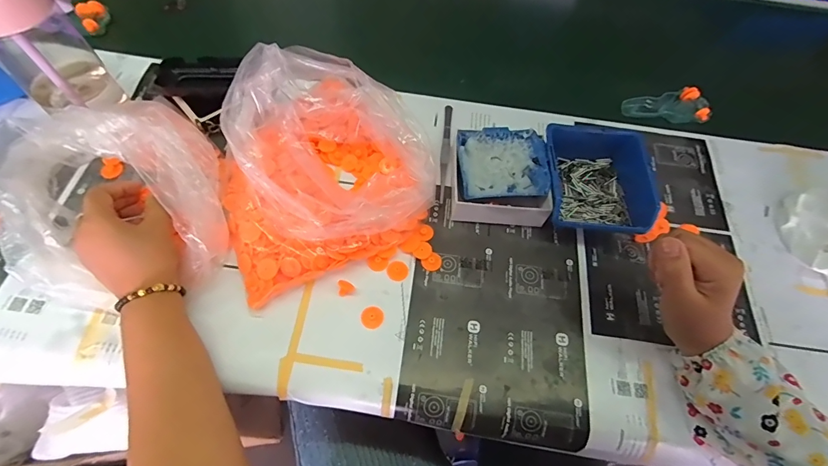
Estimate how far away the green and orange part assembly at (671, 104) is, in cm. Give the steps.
Opposite edges: (620, 106), (709, 104)
Physical span ≈ 12.6 cm
Span in pixels = √((709 - 620)² + (106 - 104)²) = 89 px
Focal length ≈ 390 px
Depth = focal length · physical span / span in pixels = 390 · 12.6 / 89 = 55.2 cm
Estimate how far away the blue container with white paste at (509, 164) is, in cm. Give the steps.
Opposite edges: (458, 164), (548, 164)
Physical span ≈ 10.6 cm
Span in pixels = 548 - 458 = 90 px
Depth = focal length · physical span / span in pixels = 390 · 10.6 / 90 = 45.9 cm
